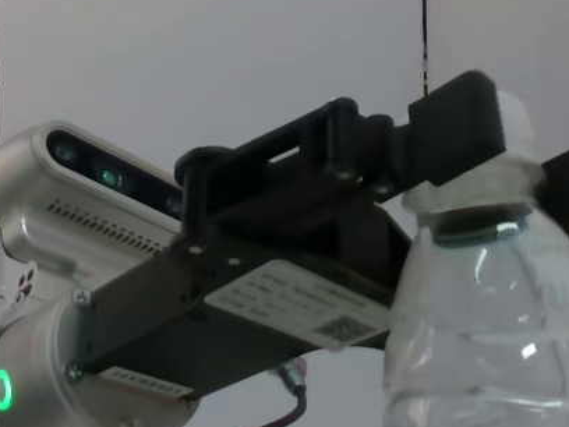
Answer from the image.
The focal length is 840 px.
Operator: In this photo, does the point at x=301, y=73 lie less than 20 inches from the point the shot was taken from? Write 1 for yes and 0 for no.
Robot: 0
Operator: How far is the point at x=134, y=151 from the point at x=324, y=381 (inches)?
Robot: 11 inches
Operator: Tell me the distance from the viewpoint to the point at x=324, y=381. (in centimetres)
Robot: The depth is 83 centimetres.
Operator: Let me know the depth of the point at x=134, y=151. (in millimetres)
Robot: Maybe 779 millimetres.
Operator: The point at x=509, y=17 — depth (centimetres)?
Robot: It's roughly 73 centimetres from the lens.
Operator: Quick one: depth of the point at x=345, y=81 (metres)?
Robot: I'd estimate 0.84 metres.
